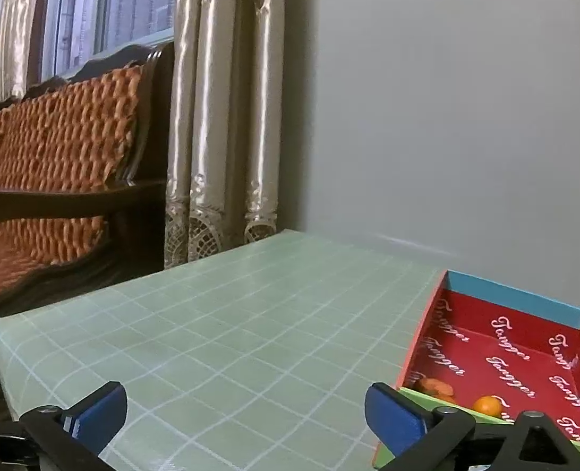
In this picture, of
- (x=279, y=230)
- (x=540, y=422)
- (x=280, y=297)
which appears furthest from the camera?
(x=279, y=230)

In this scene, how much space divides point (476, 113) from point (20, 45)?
1796 mm

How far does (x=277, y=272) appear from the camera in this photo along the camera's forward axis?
478 millimetres

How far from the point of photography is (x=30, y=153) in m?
1.026

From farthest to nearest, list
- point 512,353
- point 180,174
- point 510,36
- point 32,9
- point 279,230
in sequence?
point 32,9, point 279,230, point 180,174, point 510,36, point 512,353

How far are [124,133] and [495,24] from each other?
0.721 m

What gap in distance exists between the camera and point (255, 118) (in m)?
0.687

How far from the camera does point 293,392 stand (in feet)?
0.814

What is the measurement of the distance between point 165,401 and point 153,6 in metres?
1.388

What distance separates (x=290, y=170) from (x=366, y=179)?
0.153 metres

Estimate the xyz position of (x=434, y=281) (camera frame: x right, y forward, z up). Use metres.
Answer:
(0.196, 0.507, -0.057)

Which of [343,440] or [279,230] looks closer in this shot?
[343,440]

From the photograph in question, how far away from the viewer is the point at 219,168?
2.214ft

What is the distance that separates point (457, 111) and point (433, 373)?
44.9cm

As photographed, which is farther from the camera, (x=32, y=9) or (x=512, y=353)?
(x=32, y=9)

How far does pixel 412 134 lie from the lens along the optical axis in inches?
24.46

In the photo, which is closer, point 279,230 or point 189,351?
point 189,351

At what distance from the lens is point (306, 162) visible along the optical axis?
2.413 ft

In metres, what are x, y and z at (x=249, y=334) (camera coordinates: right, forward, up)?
(-0.033, 0.320, -0.082)

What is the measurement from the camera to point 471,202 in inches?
22.94

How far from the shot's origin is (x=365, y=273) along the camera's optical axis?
0.511 metres

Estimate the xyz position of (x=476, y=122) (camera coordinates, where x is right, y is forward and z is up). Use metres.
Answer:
(0.293, 0.560, 0.184)

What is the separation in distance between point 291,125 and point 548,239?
1.623 ft
